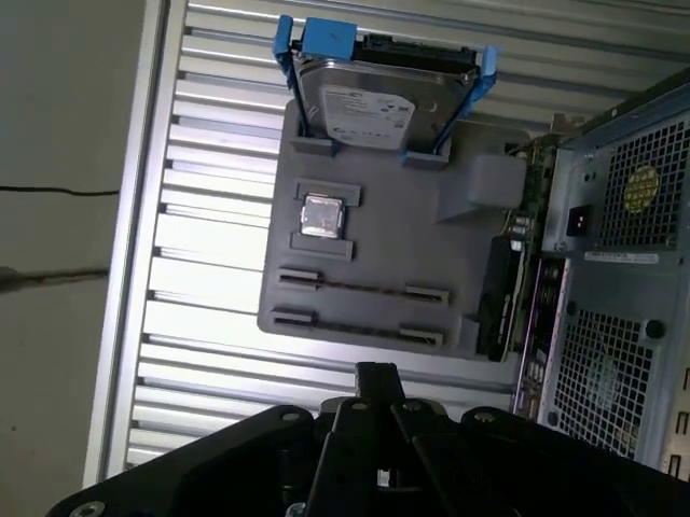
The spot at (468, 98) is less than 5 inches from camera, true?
No.
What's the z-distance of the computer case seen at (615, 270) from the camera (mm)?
Depth: 265 millimeters.
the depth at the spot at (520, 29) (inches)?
Looks like 14.7 inches.
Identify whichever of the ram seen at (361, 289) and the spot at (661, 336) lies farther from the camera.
Looks like the ram seen at (361, 289).
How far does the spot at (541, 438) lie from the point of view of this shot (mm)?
The spot at (541, 438) sits about 98 millimeters away.
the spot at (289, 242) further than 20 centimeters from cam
Yes.
